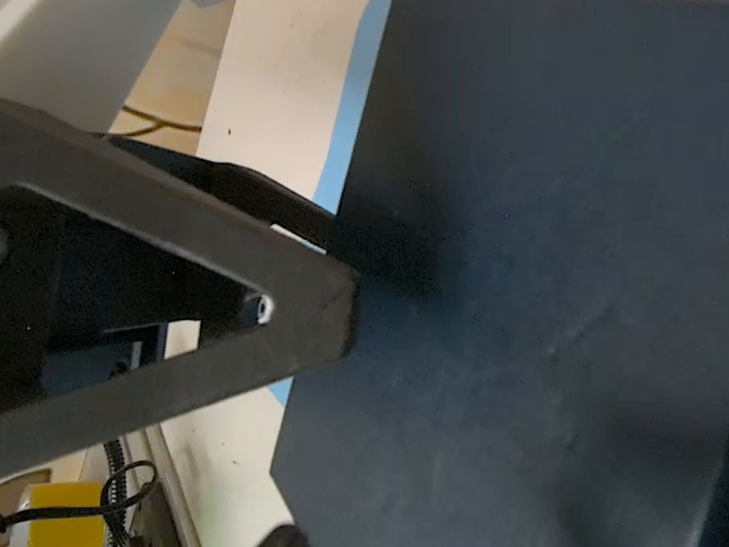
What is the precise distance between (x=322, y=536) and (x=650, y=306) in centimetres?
10.4

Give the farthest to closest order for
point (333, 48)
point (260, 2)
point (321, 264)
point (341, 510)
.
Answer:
point (260, 2) → point (333, 48) → point (341, 510) → point (321, 264)

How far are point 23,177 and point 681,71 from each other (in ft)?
0.40

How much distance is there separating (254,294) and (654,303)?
3.77 inches

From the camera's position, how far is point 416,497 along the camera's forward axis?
0.14 metres

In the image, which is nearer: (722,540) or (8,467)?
(722,540)

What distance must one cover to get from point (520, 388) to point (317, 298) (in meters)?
0.05

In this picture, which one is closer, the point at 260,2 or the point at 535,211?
the point at 535,211

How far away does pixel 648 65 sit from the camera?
0.10m

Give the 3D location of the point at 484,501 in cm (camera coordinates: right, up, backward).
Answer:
(2.2, -3.6, -12.3)

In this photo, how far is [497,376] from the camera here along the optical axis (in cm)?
12.5

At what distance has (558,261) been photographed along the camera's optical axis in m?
0.11

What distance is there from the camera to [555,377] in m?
0.11

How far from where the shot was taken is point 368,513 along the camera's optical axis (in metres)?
0.16

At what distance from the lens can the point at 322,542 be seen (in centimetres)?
17.2

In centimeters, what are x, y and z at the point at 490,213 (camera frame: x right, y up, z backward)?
(2.5, 1.1, -13.2)

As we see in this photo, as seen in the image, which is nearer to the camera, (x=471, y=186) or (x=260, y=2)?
(x=471, y=186)

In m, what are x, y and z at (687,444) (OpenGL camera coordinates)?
(0.043, -0.022, -0.088)

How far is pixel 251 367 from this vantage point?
149mm

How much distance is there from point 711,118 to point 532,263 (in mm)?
41

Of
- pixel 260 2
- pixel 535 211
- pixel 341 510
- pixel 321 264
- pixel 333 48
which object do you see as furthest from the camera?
pixel 260 2

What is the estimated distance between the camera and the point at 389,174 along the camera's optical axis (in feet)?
0.55

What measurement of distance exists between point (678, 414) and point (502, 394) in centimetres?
3.7
